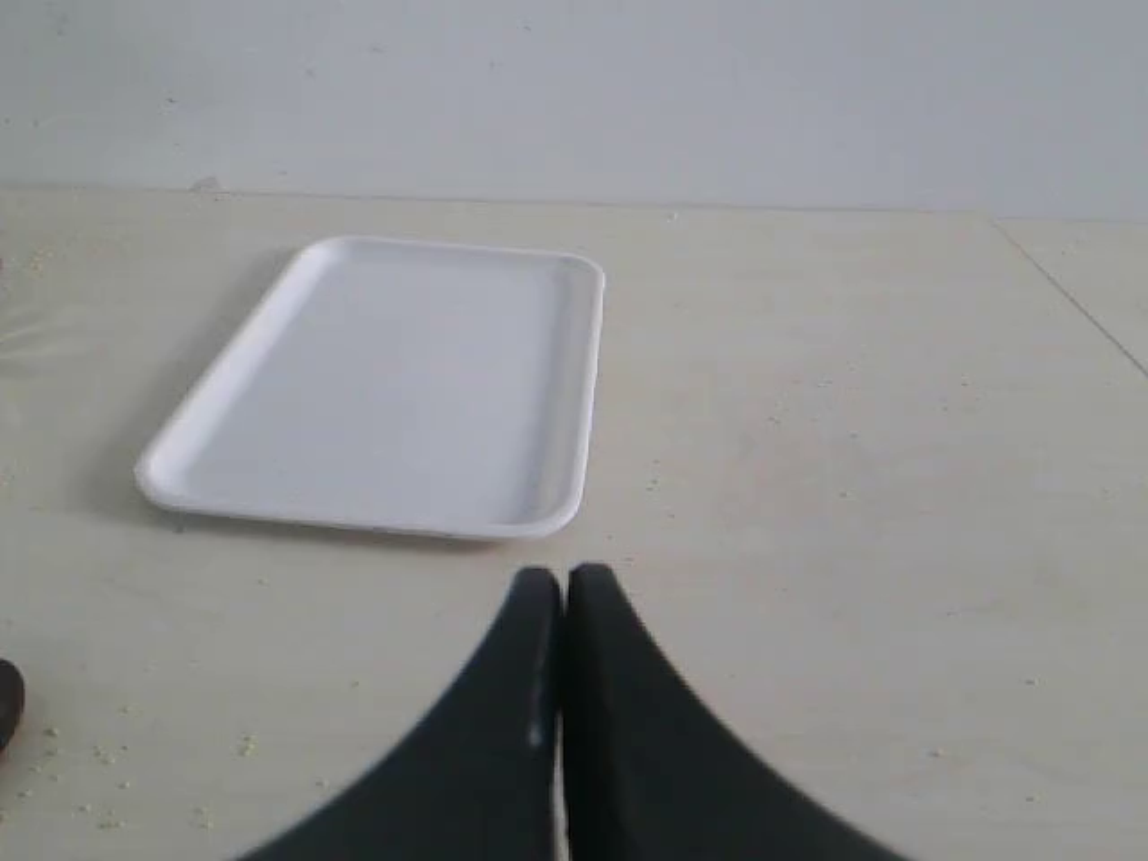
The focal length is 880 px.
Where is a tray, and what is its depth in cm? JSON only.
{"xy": [404, 390], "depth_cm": 46.4}
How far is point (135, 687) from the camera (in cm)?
30.9
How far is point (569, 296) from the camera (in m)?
0.556
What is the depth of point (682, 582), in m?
0.363
